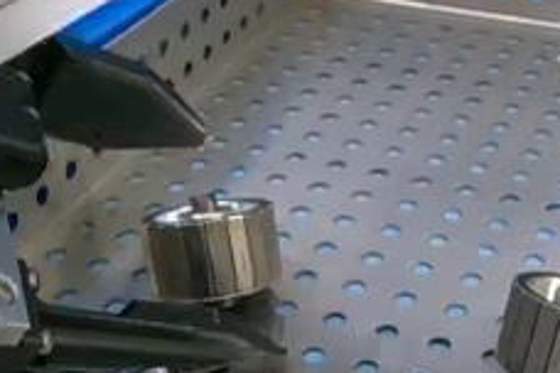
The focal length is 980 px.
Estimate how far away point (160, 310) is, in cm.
23.3
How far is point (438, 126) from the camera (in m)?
0.35
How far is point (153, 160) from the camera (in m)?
0.33
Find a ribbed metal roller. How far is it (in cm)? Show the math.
Location: (212, 244)
Edges: (147, 257), (279, 240)
Apparent size = √((279 − 147)² + (257 − 240)²) = 133 px
Physical size ≈ 3.6 cm
Distance from the camera = focal length × physical size ÷ apparent size = 980 × 3.6 ÷ 133 = 26.5 cm
